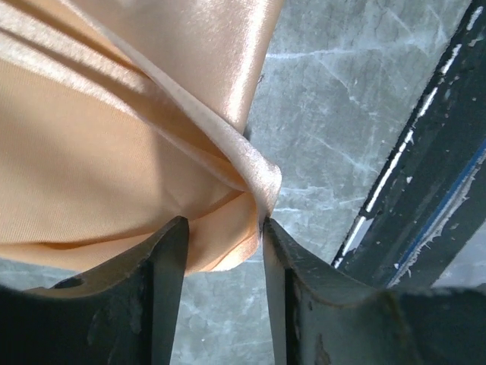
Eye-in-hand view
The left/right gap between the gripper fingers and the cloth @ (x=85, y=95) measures 4.8 centimetres to the left.
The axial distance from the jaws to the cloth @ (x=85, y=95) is 1.5 centimetres.
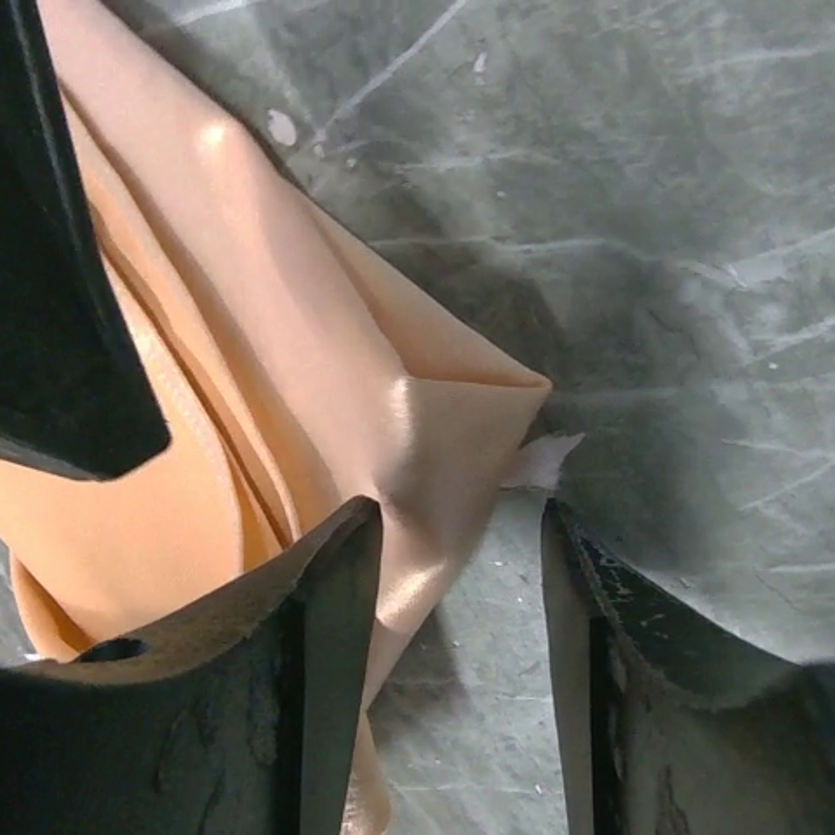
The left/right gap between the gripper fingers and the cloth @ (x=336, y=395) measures 2.6 centimetres to the left.
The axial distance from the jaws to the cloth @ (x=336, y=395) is 2.3 centimetres.
